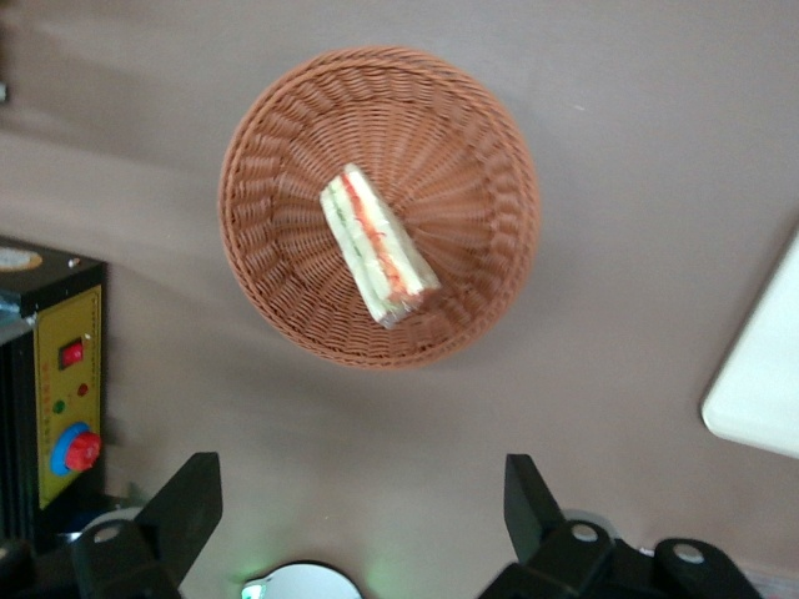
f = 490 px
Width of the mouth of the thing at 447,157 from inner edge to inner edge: 275 millimetres
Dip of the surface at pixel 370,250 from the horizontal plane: 42°
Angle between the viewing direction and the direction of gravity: 19°
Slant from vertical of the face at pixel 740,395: 89°
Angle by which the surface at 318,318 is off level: 57°
